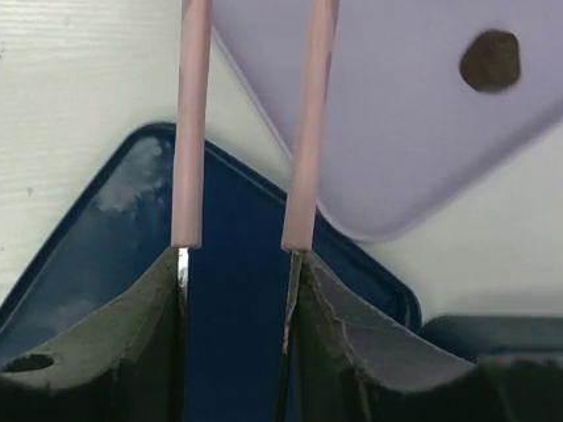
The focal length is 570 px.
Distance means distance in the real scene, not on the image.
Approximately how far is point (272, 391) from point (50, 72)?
0.196 m

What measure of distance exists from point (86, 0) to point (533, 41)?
23.7 cm

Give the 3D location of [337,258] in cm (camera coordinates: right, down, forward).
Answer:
(2.9, 2.5, 30.4)

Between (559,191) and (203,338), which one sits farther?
(559,191)

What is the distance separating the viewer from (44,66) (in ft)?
0.842

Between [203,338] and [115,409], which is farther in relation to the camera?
[203,338]

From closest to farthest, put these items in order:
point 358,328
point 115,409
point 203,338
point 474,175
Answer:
point 115,409, point 358,328, point 203,338, point 474,175

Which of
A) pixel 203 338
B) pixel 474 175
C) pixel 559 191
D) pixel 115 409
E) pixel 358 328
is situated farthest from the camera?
pixel 559 191

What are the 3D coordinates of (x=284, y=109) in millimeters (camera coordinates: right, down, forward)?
(1, -51, 286)

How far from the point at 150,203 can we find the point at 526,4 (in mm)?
229

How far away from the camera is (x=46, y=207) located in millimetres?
265

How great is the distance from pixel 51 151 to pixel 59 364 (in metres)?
0.215

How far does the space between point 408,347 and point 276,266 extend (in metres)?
0.214

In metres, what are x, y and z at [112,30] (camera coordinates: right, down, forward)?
(-0.081, -0.086, 0.262)

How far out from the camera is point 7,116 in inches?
10.05

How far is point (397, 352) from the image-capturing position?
0.079 metres

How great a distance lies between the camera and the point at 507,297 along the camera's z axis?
33.5 centimetres

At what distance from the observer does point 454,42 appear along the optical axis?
1.002ft

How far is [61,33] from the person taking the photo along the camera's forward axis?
0.257 m

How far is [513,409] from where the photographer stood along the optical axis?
0.035 metres

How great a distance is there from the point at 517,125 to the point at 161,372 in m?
0.283

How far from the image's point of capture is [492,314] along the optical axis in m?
0.333

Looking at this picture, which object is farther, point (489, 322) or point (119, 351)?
point (489, 322)
